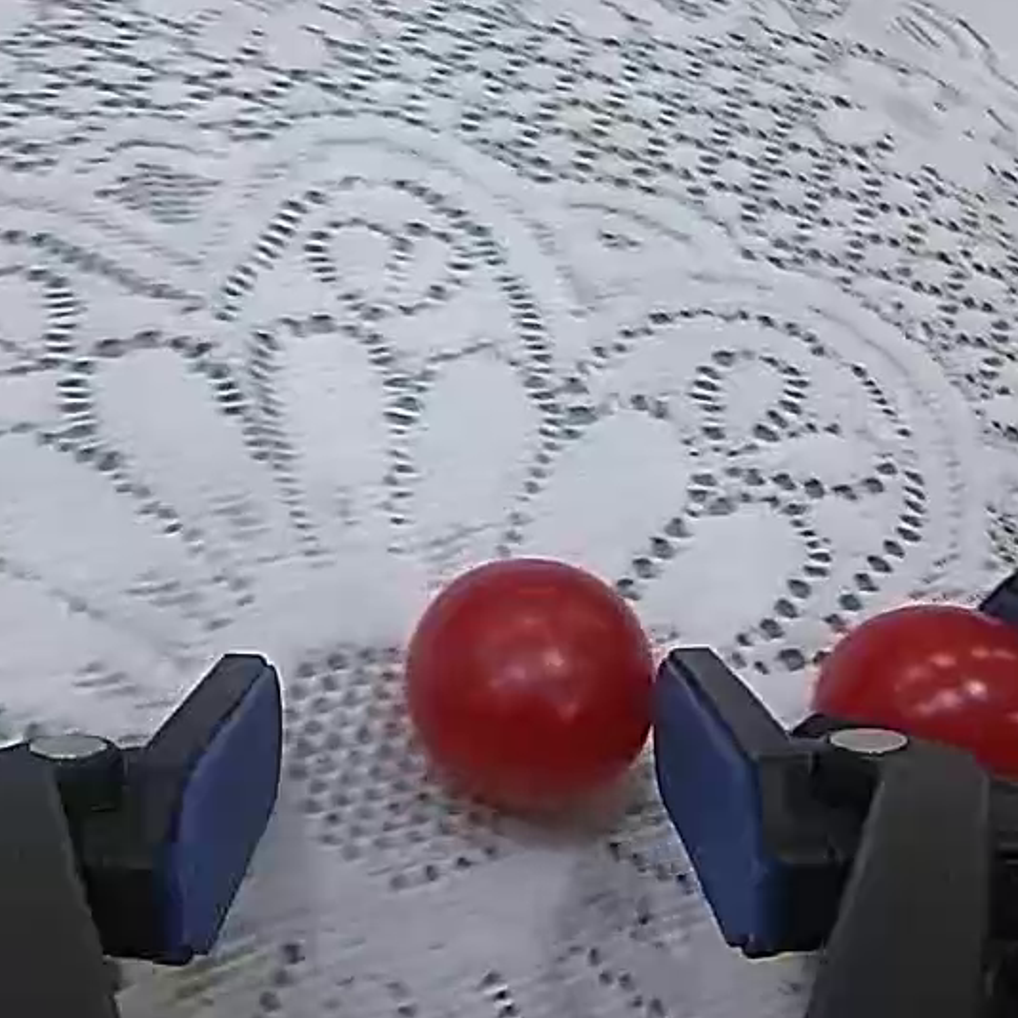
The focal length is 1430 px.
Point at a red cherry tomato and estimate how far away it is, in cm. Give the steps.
Location: (527, 660)
Edges: (529, 561), (529, 811)
Size in pixels = 811 - 561 = 250 px
True size ≈ 2.9 cm
Depth = focal length · true size / size in pixels = 1430 · 2.9 / 250 = 16.6 cm
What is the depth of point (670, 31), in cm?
32.2
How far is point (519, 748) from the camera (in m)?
0.154
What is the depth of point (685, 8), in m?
0.332
